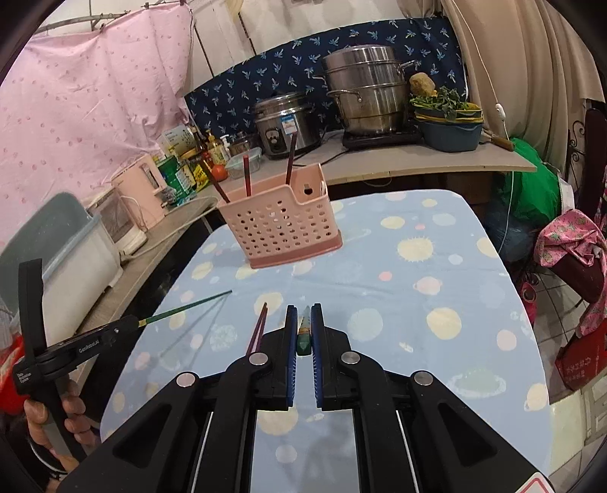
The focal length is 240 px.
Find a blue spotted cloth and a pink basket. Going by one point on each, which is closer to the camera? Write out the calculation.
Blue spotted cloth: at (420, 291), depth ≈ 29.1 cm
Pink basket: at (279, 225), depth ≈ 39.0 cm
Comparison: 29.1 < 39.0
Closer: blue spotted cloth
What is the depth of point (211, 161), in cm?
102.2
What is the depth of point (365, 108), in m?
0.622
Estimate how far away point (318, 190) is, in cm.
41.0
